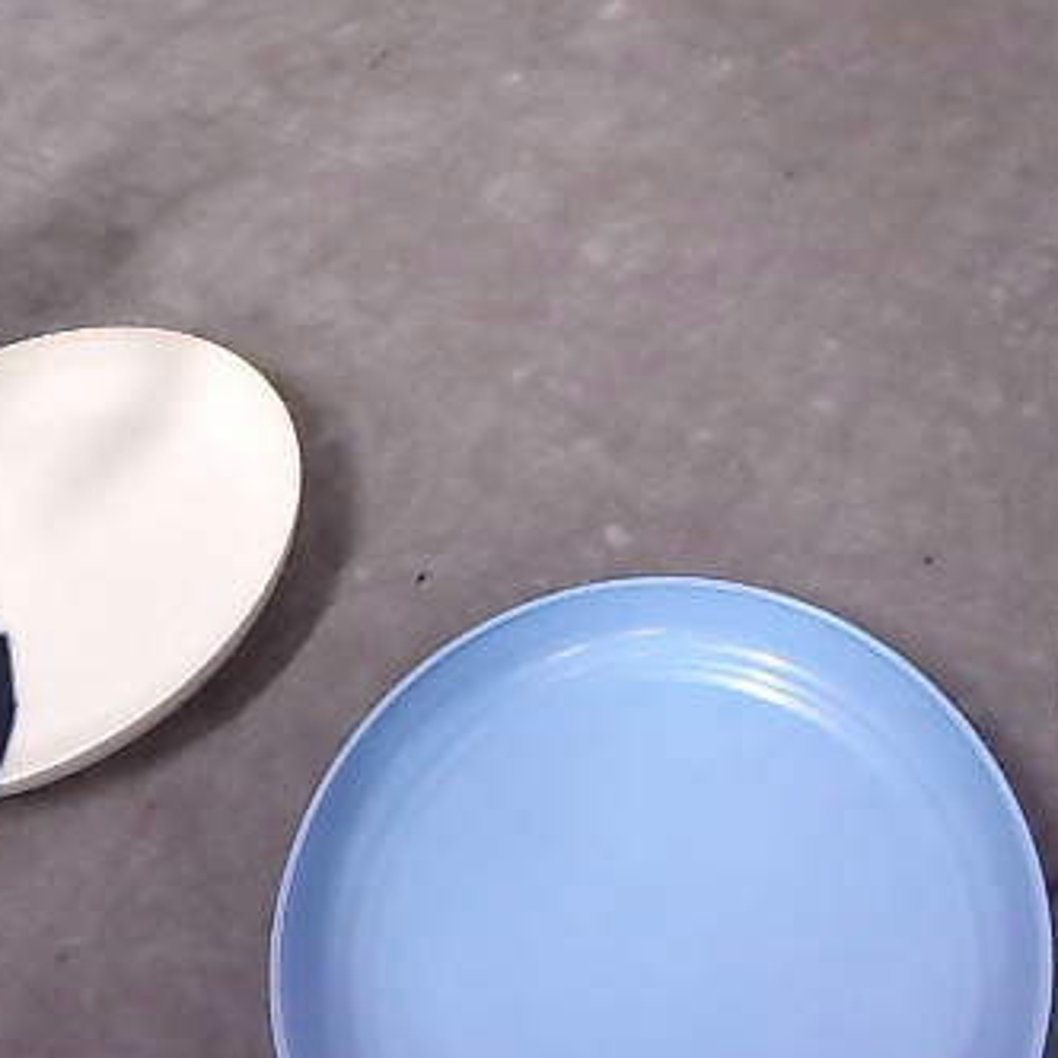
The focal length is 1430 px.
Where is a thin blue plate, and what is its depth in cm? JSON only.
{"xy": [664, 836], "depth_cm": 40.2}
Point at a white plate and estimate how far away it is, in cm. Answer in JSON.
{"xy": [84, 492], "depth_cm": 53.0}
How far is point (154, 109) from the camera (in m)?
0.720
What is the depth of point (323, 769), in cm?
44.0
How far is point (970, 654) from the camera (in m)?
0.435
